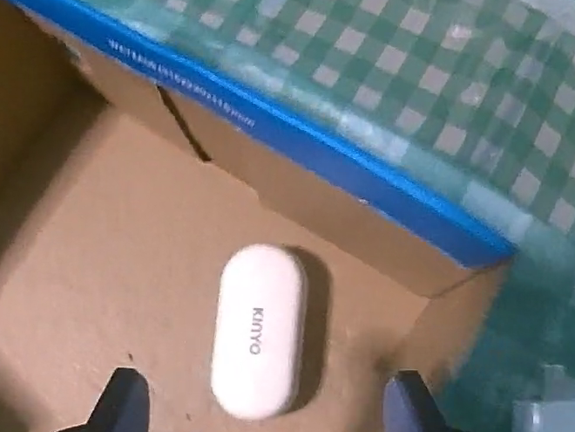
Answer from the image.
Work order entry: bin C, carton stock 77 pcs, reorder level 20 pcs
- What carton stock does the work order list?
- 77 pcs
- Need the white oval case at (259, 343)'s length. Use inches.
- 2.8 inches
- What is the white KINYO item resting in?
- A cardboard box
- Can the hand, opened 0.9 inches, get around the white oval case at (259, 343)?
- no
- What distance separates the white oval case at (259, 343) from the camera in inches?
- 8.2 inches
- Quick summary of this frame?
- A wrist-camera view looking down into an open cardboard box with a white rounded KINYO case lying in it.
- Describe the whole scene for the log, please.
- An open cardboard box with a blue outer edge holds a white, pill-shaped item marked KINYO. A green and white checkered covering lies outside the box, and two dark gripper tips show at the bottom of the frame.
